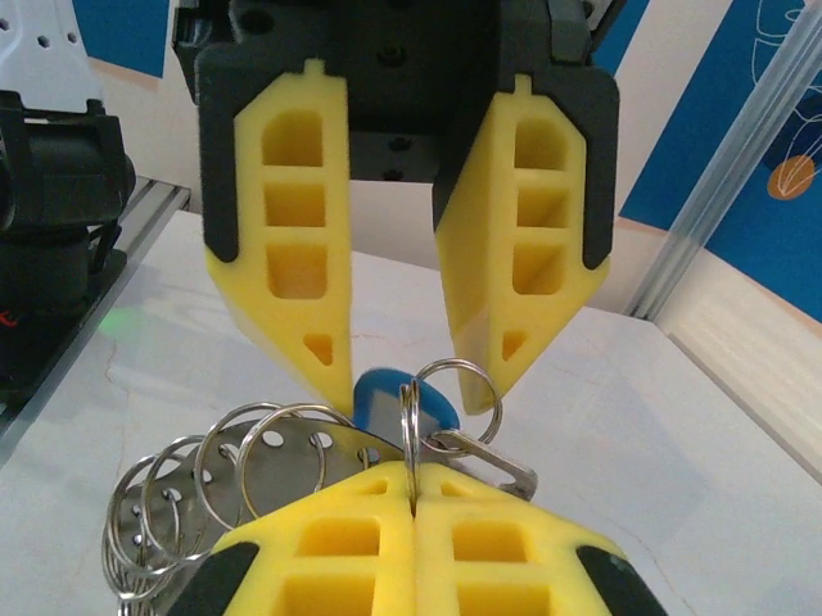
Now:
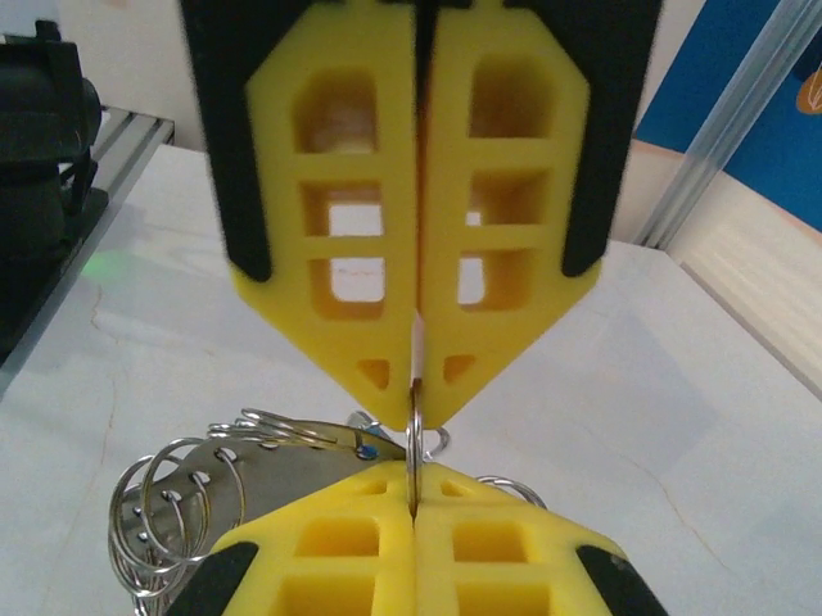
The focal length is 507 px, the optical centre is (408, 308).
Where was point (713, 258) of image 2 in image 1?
[699, 330]
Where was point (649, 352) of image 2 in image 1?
[638, 419]
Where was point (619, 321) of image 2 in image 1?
[609, 389]
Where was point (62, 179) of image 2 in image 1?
[89, 240]
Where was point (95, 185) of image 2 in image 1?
[116, 246]
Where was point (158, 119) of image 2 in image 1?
[176, 187]
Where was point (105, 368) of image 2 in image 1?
[116, 420]
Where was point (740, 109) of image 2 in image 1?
[717, 192]
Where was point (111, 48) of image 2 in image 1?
[138, 122]
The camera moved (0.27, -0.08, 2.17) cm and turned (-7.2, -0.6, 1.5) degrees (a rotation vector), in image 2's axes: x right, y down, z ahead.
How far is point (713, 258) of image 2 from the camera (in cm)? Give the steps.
Match in image 1: (699, 330)
Lens distortion: small
With the camera's turn undone = (699, 330) rotated by (7.2, 0.6, -1.5) degrees = (707, 258)
Shift in x = 707 - 713 = -6 px, too small to triangulate
Estimated depth ≈ 72.3 cm
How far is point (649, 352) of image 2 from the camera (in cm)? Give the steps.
Match in image 1: (638, 419)
Lens distortion: small
With the camera's turn undone = (638, 419) rotated by (7.2, 0.6, -1.5) degrees = (642, 348)
Shift in x = 642 - 649 = -7 px, too small to triangulate
Estimated depth ≈ 50.5 cm
